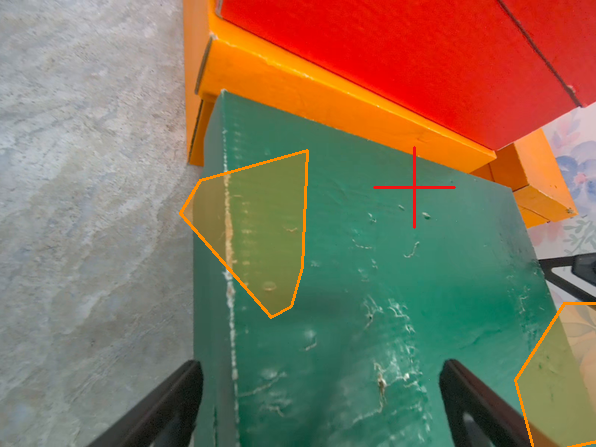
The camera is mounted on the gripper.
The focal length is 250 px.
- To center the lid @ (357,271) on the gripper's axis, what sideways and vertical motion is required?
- 0.017 m right, 0.013 m up
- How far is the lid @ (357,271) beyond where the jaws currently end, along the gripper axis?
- 0.041 m
